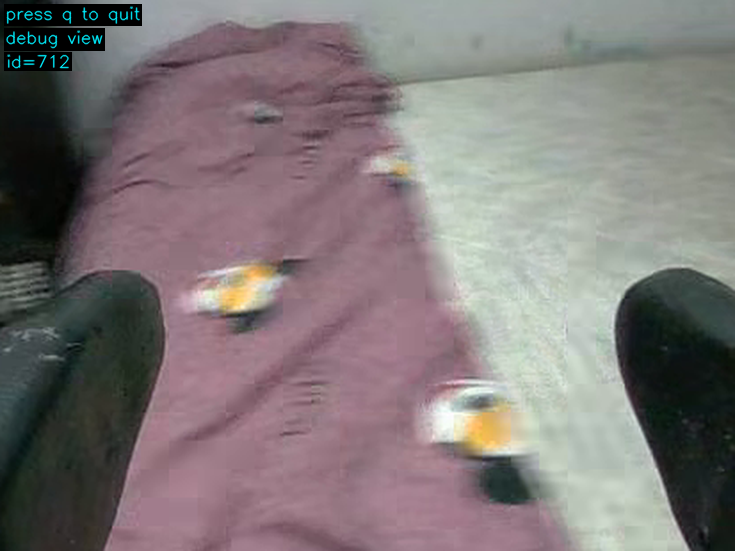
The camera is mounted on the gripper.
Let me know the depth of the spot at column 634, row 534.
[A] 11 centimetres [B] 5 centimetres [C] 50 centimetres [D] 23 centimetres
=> C
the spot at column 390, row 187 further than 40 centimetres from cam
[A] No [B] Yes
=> B
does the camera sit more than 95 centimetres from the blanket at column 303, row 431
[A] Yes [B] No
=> B
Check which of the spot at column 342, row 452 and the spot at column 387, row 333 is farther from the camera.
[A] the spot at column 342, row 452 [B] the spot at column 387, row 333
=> B
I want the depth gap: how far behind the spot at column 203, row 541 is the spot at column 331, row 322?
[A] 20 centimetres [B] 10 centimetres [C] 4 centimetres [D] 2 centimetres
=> A
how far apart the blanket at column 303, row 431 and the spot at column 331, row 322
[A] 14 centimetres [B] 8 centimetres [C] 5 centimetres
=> A
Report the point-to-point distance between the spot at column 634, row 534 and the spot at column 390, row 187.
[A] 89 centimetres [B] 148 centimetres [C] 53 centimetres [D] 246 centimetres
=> C
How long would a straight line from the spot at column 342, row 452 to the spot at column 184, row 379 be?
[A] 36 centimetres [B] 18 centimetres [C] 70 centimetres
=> B
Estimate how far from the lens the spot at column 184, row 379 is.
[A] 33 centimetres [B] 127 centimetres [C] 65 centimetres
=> C
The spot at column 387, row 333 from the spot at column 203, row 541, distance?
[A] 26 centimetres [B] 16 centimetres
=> A
